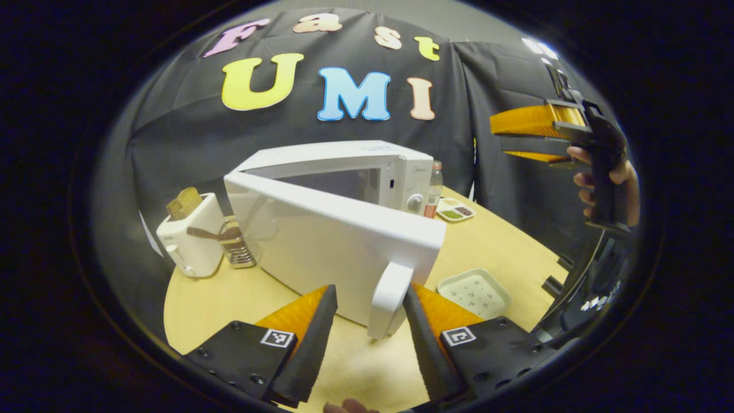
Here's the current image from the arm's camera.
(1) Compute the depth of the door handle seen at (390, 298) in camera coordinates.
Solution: 11.5 centimeters.
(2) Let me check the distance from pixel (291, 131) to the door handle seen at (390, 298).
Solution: 71.5 centimeters.
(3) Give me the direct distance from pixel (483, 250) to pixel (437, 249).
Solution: 44.3 centimeters.
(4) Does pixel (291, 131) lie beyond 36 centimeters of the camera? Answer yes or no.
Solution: Yes.
